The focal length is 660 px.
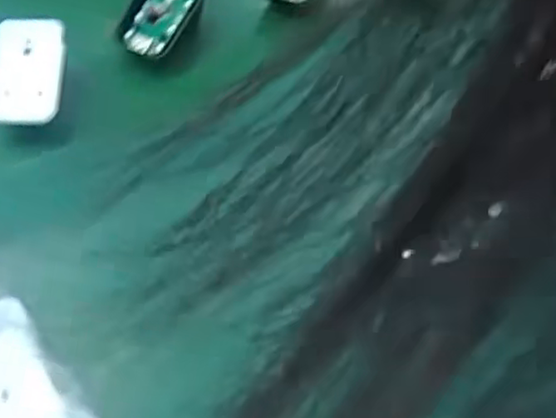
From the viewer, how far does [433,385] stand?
0.367 metres

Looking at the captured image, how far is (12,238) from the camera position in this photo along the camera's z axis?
372mm

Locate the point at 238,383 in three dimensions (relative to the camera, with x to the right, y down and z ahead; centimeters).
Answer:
(-2.2, 9.3, 36.0)

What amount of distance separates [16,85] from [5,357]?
176 millimetres

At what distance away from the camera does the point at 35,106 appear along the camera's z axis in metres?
0.387

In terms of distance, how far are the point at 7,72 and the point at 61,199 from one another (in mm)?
86

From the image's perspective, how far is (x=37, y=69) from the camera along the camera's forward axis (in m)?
0.393

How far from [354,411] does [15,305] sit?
7.14 inches

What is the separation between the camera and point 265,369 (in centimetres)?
36.5

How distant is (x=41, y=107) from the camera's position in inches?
15.27

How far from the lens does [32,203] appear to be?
1.265 feet

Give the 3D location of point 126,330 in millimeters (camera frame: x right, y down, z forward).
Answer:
(-84, 67, 363)

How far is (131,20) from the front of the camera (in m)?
0.447

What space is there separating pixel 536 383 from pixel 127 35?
320 millimetres

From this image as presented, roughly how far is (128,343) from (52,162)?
0.127 m

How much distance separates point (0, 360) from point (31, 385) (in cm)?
1.9

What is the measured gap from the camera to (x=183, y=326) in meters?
0.375

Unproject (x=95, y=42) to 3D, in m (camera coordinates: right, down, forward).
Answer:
(-0.189, -0.172, 0.655)
